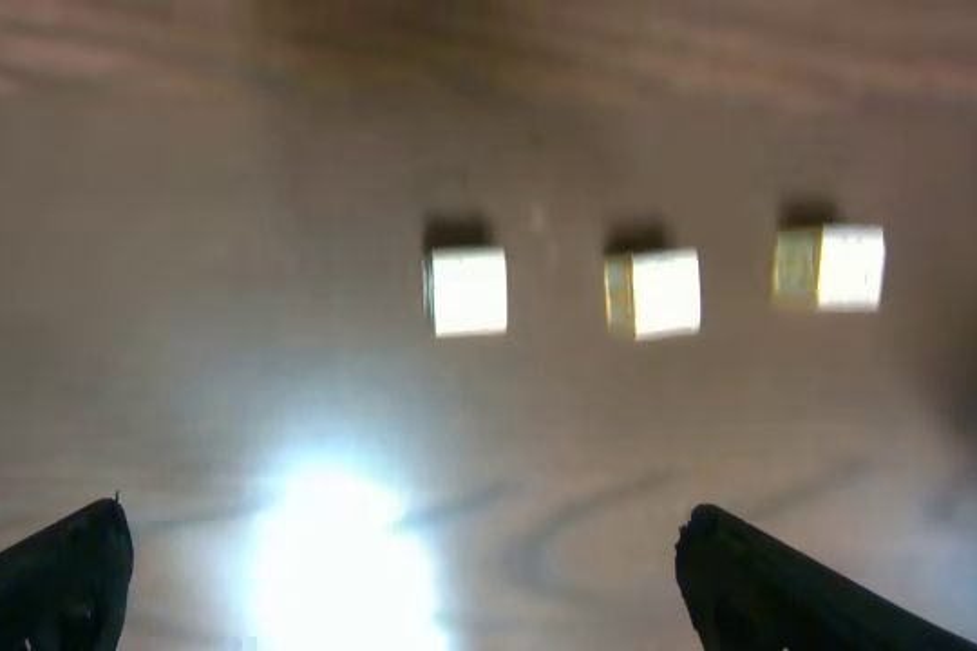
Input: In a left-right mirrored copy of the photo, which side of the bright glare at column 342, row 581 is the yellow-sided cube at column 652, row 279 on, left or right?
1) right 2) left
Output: 2)
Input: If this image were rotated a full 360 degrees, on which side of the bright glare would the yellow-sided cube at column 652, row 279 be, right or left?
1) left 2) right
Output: 2)
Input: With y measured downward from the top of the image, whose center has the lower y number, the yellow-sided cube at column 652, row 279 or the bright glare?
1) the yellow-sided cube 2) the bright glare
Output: 1)
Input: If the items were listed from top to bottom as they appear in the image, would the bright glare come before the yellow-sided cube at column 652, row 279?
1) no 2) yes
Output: 1)
